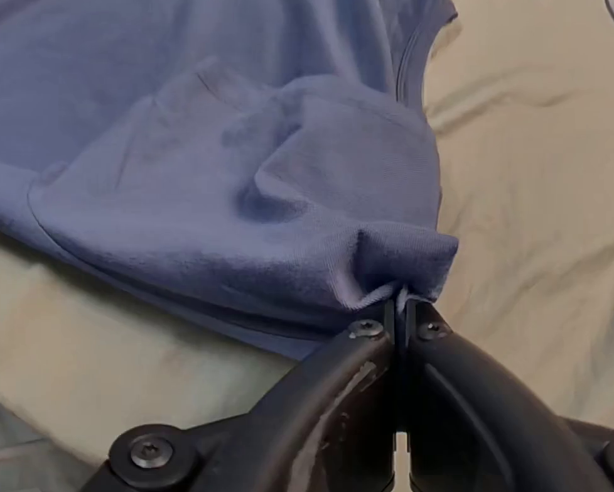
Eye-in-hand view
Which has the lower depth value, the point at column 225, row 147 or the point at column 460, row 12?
the point at column 225, row 147
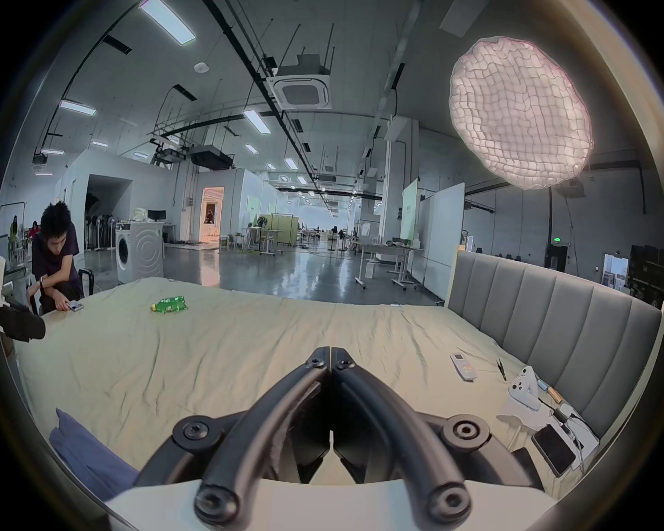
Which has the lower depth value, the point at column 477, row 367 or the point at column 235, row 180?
the point at column 477, row 367
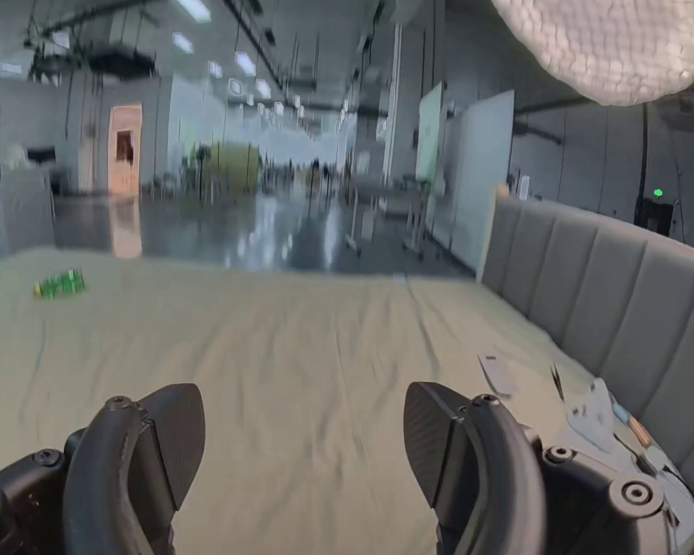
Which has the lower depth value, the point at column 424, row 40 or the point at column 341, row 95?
the point at column 424, row 40
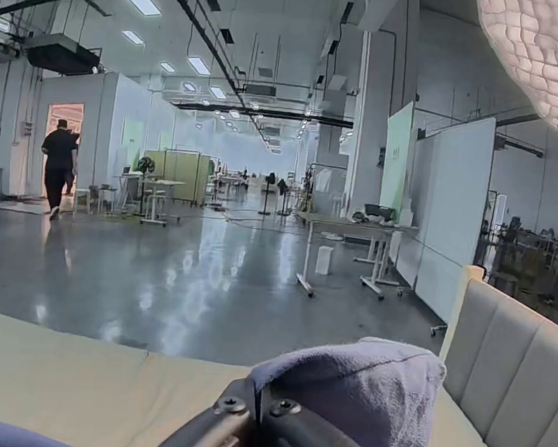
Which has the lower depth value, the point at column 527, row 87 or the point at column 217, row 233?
the point at column 527, row 87
